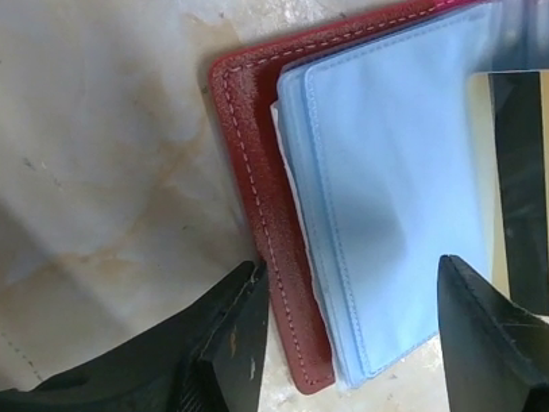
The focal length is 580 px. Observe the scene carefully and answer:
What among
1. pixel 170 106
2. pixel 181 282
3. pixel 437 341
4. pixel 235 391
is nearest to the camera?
pixel 235 391

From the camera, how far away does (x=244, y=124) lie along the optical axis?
5.29 inches

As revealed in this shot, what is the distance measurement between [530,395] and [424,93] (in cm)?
9.0

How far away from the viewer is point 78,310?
14.3 cm

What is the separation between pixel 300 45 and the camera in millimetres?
130

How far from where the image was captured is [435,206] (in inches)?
6.09

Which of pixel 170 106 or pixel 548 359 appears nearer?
pixel 548 359

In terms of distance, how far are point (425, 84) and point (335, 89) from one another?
2.5 centimetres

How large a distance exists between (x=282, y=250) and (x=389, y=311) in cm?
3.7

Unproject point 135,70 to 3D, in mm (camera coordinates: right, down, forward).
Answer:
(-28, -28, 124)

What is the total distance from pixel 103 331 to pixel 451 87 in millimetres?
105

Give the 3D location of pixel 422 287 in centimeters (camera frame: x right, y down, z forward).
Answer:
(4.3, 2.3, 16.4)

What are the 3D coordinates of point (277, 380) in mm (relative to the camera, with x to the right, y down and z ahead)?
(1, 51, 175)

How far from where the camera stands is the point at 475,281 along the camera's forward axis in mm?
118

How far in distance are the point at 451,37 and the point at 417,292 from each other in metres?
0.071

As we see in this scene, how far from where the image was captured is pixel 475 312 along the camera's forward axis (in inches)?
3.94

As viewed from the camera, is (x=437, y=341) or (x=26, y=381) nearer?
(x=26, y=381)

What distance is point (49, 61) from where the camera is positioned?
4.65 inches

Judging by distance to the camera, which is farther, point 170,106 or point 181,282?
point 181,282

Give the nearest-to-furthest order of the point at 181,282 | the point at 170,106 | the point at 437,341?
1. the point at 170,106
2. the point at 181,282
3. the point at 437,341

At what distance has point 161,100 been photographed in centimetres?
12.8

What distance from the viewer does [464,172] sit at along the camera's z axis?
0.510ft
